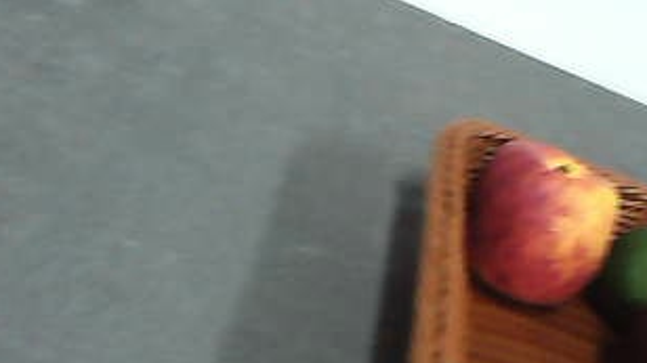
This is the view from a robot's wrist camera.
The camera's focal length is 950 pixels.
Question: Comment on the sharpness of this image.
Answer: The image is soft and somewhat blurry, with little fine detail.

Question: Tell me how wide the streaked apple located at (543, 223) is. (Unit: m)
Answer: 0.068

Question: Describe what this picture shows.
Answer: A brown woven basket holding a red and yellow fruit and a partly visible dark green item sits on a grey surface, with a bright white area in the upper right corner.

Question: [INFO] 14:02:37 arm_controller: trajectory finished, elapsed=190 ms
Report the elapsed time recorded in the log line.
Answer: The elapsed time recorded is 190 ms.

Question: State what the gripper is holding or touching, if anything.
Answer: No gripper is visible in the photo, and nothing can be seen being held or touched.

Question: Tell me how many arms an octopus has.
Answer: An octopus has eight arms.

